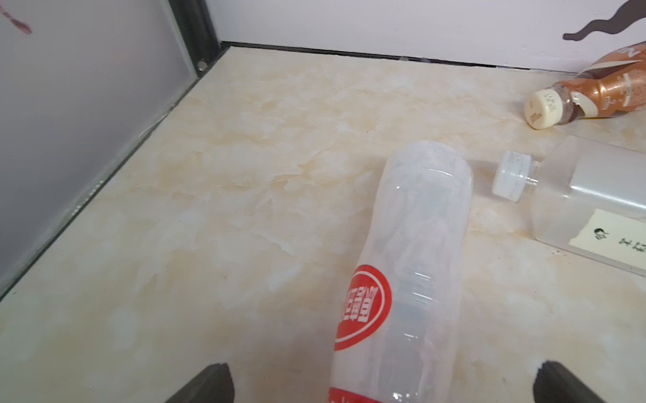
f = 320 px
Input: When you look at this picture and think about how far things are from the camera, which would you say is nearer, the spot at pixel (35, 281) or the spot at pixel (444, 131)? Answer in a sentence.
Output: Pretty sure it's the spot at pixel (35, 281).
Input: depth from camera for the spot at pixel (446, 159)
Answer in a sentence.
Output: I'd say 175 mm.
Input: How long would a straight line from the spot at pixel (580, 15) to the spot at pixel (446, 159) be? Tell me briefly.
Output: 333 mm or so.
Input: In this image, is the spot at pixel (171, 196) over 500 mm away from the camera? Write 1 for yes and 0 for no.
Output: 0
